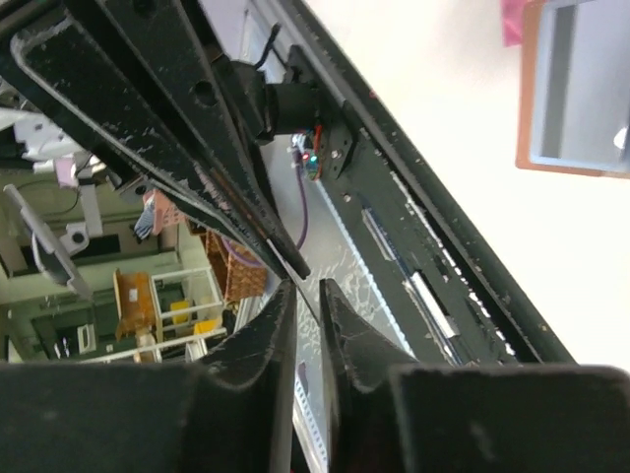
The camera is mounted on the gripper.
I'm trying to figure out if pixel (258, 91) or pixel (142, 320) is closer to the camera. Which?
pixel (258, 91)
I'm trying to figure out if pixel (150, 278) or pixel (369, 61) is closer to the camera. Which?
pixel (369, 61)
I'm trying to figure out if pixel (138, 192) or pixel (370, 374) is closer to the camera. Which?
pixel (370, 374)
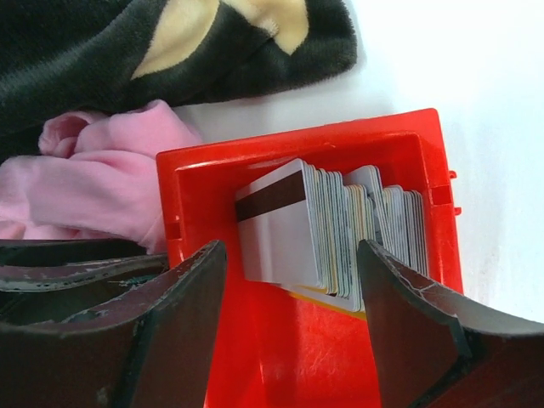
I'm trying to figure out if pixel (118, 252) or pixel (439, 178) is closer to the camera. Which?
pixel (439, 178)
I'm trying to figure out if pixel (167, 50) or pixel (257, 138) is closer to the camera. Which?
pixel (257, 138)
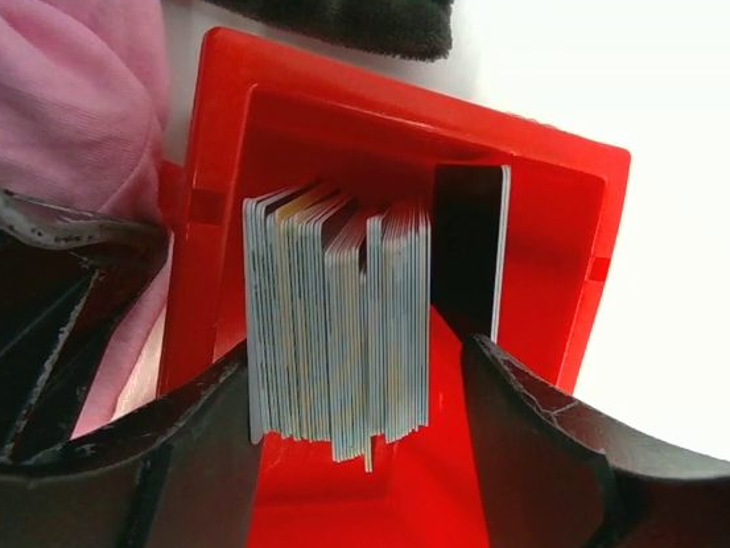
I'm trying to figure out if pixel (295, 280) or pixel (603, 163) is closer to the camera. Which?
pixel (295, 280)
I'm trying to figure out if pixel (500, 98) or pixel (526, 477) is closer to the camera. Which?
pixel (526, 477)
